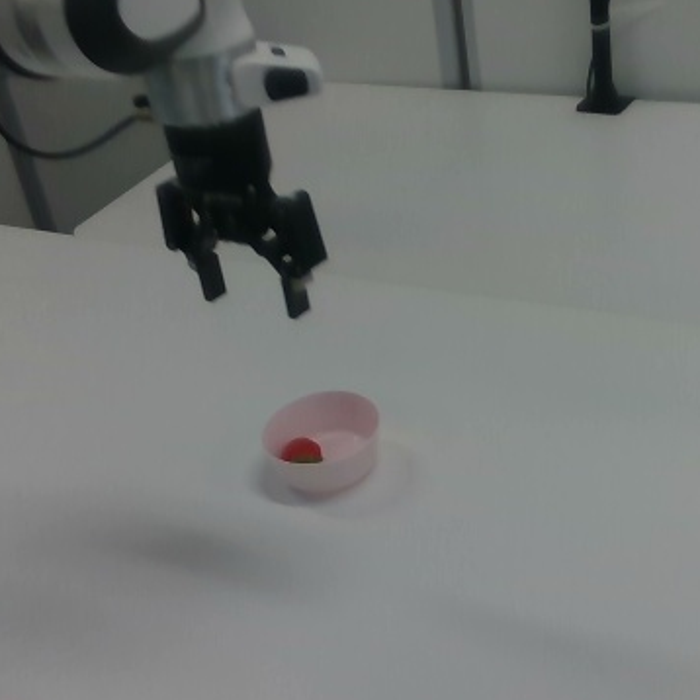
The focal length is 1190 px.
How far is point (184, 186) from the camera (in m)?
0.905
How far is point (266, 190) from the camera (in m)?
0.914
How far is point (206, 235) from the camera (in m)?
0.952
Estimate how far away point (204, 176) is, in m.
0.889
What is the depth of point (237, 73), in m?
0.854
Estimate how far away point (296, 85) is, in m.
0.874
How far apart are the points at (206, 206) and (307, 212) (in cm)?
8.8
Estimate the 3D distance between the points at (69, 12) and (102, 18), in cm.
2.0
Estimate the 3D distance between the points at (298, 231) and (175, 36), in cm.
17.8
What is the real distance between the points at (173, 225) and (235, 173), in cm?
11.0
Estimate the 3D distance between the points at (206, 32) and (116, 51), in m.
0.093
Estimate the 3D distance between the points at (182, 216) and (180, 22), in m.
0.222
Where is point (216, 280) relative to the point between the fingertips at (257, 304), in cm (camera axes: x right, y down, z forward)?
-3.7, -2.0, 1.8
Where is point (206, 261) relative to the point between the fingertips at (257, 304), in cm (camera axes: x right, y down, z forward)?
-4.3, -3.6, 0.4
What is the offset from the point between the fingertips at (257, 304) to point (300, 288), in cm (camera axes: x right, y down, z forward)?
4.1, -1.1, -4.5
